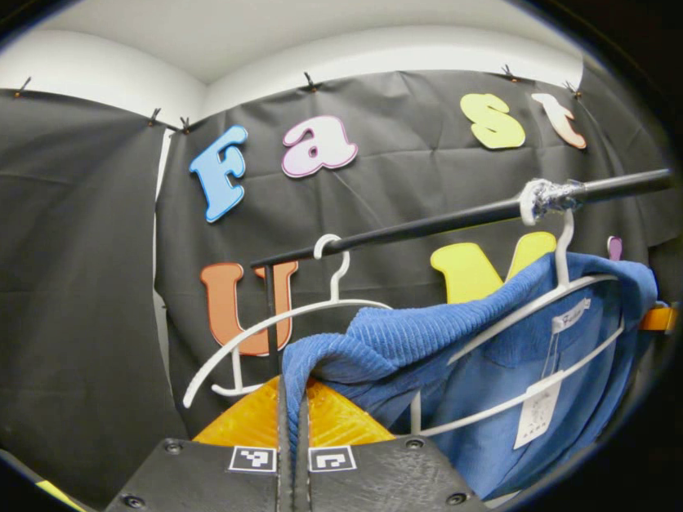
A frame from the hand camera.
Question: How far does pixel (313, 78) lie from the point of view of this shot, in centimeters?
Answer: 71.6 centimeters

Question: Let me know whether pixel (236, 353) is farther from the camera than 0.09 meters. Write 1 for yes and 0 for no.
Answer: 1

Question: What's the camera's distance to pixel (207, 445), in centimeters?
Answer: 5.5 centimeters

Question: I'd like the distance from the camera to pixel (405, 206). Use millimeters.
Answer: 595 millimeters

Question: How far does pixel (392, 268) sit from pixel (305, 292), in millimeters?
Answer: 216 millimeters

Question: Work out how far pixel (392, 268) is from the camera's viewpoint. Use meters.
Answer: 0.581 meters

